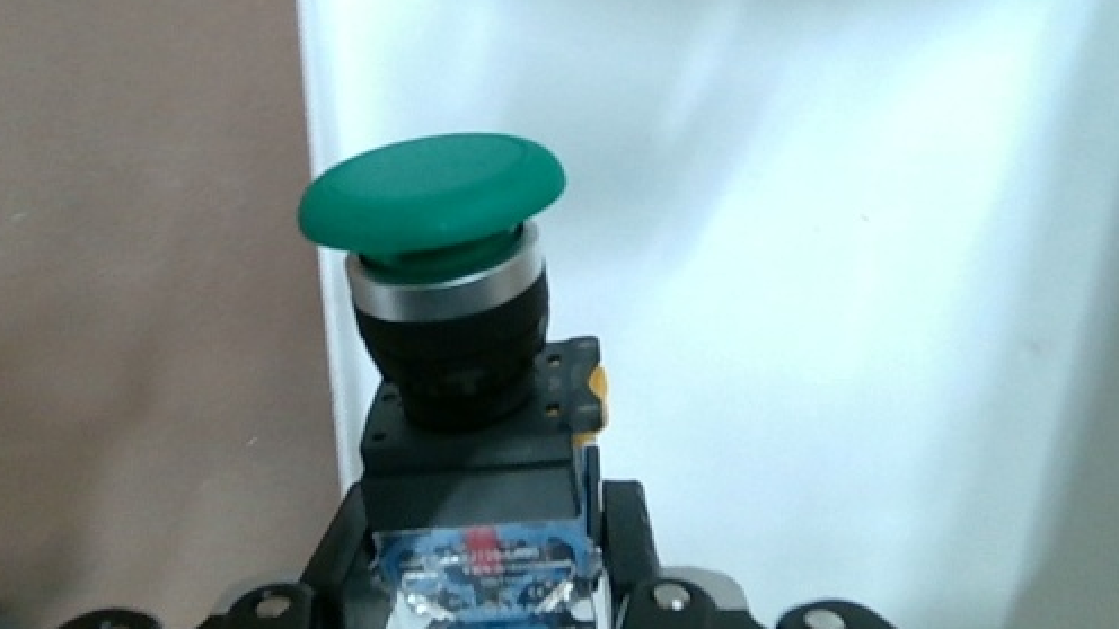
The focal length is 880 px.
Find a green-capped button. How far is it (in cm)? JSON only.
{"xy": [402, 204], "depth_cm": 12.3}
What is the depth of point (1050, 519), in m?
0.272
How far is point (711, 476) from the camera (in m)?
0.263
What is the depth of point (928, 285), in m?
0.242
